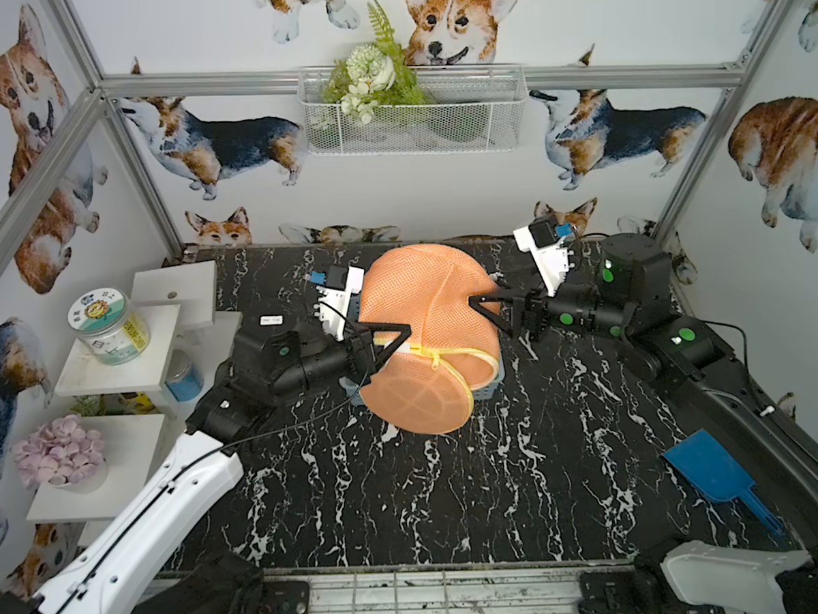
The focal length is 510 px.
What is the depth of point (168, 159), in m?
1.080
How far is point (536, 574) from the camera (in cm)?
79.4
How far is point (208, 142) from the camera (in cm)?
105.5
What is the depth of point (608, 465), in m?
0.888
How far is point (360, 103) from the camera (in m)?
0.820
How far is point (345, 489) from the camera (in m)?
0.870
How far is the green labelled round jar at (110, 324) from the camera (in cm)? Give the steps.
Opposite edges: (87, 347), (132, 302)
Real size: about 8.7 cm
Size in pixels = sqrt((132 - 87)^2 + (347 - 302)^2) = 64 px
Depth = focal length * real size / size in pixels = 510 * 8.7 / 64 = 69.3 cm
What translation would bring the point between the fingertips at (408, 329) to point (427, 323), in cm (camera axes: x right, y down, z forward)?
2.5, -0.8, 0.1
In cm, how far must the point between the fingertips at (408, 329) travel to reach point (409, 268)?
8.7
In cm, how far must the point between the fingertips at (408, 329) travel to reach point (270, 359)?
20.6
